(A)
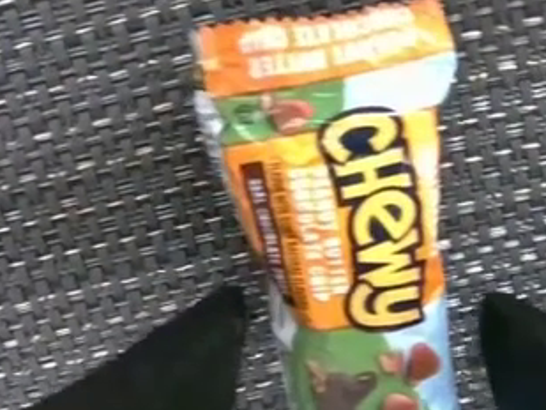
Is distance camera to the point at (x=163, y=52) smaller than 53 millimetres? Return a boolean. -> False
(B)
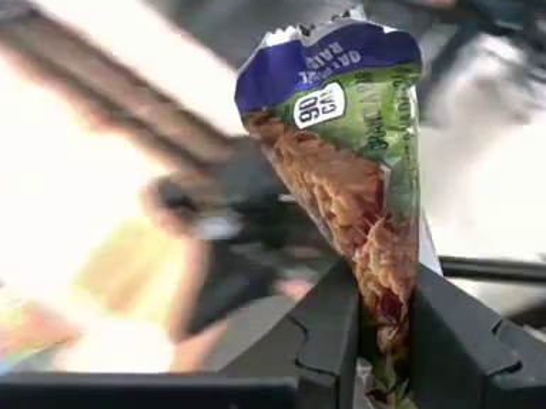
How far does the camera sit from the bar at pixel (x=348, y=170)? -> ~84 millimetres.
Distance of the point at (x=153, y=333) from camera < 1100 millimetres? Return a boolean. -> True
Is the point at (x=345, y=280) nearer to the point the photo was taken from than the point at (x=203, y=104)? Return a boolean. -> True
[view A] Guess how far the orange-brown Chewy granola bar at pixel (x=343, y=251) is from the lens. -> ~85 millimetres.
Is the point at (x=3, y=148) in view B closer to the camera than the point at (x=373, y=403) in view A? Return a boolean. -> False
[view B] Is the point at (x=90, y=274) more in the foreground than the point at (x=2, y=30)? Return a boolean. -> True
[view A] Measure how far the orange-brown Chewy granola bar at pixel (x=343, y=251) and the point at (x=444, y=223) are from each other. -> ~45 millimetres.
